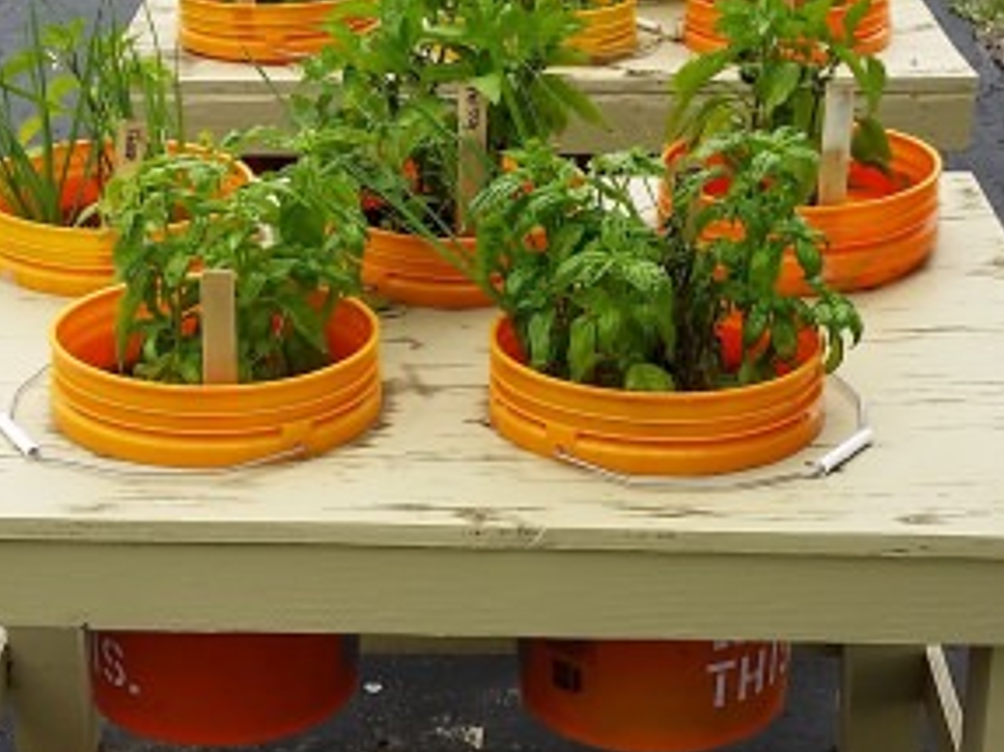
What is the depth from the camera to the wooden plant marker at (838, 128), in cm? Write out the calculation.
Opposite edges: (840, 67), (832, 205)
True size across the view ≈ 14.7 cm
Size in the image = √((840 − 832)² + (205 − 67)²) = 138 px
Focal length ≈ 2140 px
Distance from the camera = focal length × true size ÷ size in the image = 2140 × 14.7 ÷ 138 = 228.0 cm
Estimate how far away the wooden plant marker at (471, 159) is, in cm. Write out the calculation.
Opposite edges: (467, 85), (467, 233)
True size across the view ≈ 15.6 cm
Size in the image = 233 − 85 = 148 px
Distance from the camera = focal length × true size ÷ size in the image = 2140 × 15.6 ÷ 148 = 225.6 cm
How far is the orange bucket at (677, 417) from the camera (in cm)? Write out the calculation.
Opposite edges: (487, 394), (825, 407)
True size across the view ≈ 29.8 cm
Size in the image = √((825 − 487)² + (407 − 394)²) = 338 px
Distance from the camera = focal length × true size ÷ size in the image = 2140 × 29.8 ÷ 338 = 188.7 cm
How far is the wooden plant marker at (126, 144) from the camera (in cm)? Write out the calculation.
Opposite edges: (130, 118), (125, 175)
True size across the view ≈ 6.2 cm
Size in the image = √((130 − 125)² + (175 − 118)²) = 57 px
Distance from the camera = focal length × true size ÷ size in the image = 2140 × 6.2 ÷ 57 = 232.8 cm
